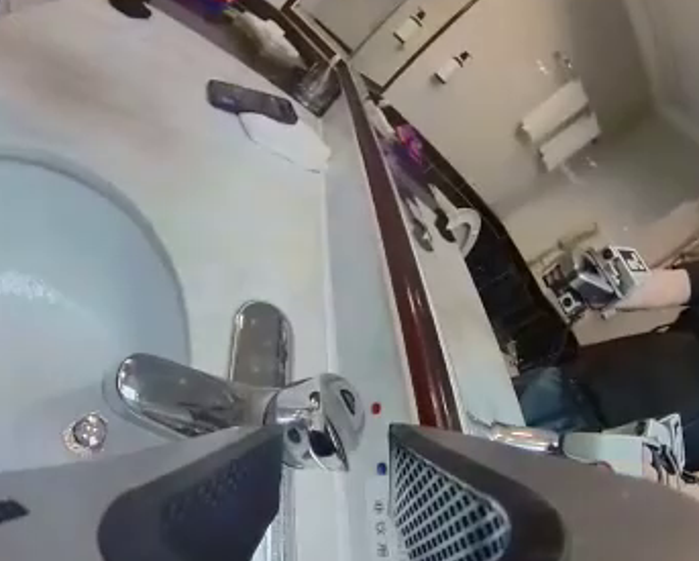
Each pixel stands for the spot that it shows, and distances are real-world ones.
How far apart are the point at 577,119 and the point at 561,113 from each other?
126mm

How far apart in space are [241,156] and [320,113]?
1.506 feet

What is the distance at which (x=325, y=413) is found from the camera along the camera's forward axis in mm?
168

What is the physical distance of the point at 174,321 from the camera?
26.4 centimetres

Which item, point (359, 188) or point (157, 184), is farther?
point (359, 188)

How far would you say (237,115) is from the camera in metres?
0.482

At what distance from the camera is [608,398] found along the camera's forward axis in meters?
0.557

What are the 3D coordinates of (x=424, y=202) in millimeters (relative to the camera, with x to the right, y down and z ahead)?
(275, -280, 1080)

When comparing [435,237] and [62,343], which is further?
[435,237]

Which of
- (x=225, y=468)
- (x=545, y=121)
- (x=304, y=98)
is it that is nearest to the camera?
(x=225, y=468)

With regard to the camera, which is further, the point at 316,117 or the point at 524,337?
the point at 524,337

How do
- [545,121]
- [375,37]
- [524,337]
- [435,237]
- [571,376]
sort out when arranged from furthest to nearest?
[524,337] > [545,121] > [375,37] > [435,237] > [571,376]

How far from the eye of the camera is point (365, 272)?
14.33 inches

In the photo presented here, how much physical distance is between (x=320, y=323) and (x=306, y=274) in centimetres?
7.0

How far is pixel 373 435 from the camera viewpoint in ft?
0.854

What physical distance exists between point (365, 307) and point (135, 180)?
289 millimetres

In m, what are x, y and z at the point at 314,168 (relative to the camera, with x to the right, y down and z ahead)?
(-0.065, -0.212, 0.556)

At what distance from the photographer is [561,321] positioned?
1.830 m

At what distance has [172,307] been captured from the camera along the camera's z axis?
26.8 centimetres

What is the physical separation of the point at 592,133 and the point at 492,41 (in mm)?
764

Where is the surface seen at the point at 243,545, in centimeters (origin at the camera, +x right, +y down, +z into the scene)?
(-3.2, 8.2, 7.5)

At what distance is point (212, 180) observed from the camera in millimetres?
363

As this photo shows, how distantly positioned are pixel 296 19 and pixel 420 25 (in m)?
0.530
